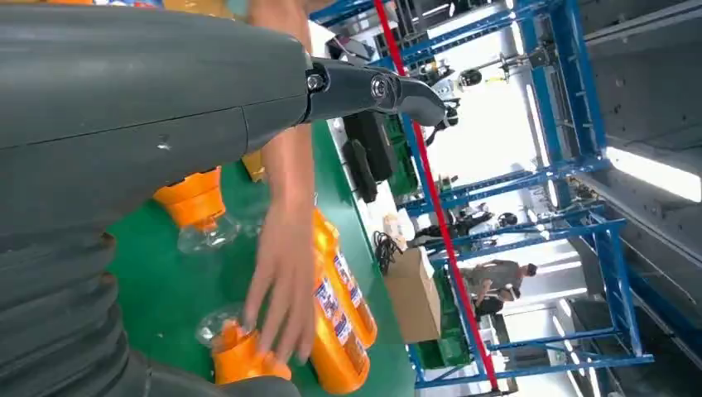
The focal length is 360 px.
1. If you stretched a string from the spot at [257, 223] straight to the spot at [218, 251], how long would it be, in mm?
About 106 mm.
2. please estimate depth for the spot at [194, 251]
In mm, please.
Maybe 388 mm.
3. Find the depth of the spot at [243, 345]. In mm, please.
That's 337 mm.
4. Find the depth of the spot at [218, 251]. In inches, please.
I'd estimate 16.9 in.
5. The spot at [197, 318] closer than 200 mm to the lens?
No.
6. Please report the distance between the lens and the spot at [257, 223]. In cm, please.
About 52.9 cm.
